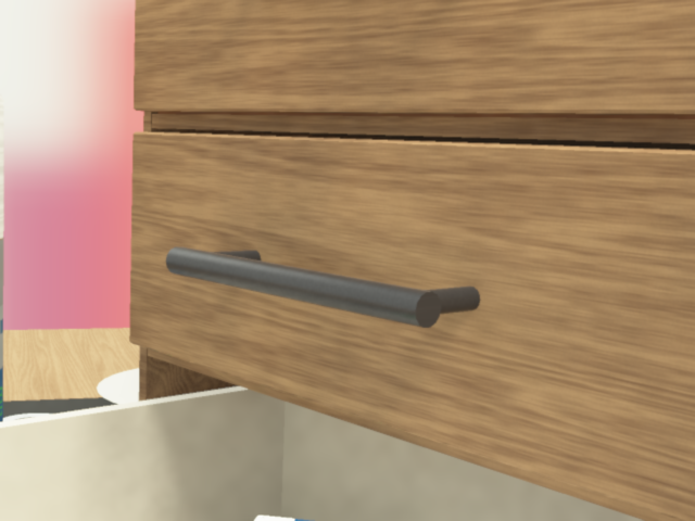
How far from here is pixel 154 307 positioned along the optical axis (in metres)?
0.48

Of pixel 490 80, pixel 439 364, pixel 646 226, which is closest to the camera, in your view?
pixel 646 226

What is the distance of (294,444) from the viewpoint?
55.2 cm

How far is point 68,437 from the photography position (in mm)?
474

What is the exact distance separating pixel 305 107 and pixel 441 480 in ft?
0.60

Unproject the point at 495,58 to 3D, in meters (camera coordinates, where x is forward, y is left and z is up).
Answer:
(0.327, -0.046, 0.063)

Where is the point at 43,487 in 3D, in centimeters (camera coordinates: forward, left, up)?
(46.9, 13.5, -10.1)

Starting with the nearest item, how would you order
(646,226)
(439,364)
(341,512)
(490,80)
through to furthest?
1. (646,226)
2. (490,80)
3. (439,364)
4. (341,512)

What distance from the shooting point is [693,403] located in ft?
0.92

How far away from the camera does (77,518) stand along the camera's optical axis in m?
0.48

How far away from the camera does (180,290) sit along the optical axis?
46.6 centimetres

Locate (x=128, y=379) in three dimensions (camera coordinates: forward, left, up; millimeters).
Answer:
(861, 178, -97)

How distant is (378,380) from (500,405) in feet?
0.18

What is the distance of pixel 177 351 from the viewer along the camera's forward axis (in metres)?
0.47

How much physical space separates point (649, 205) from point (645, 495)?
8.0 centimetres

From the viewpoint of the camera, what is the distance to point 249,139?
42.4cm

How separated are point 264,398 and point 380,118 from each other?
212 millimetres

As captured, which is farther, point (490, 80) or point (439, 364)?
point (439, 364)

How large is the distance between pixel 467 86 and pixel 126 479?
0.874 ft

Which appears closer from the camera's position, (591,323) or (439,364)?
(591,323)

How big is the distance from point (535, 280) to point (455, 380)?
4.8 cm

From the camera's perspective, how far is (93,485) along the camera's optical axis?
0.48 meters

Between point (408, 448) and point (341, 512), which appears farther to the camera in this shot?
point (341, 512)
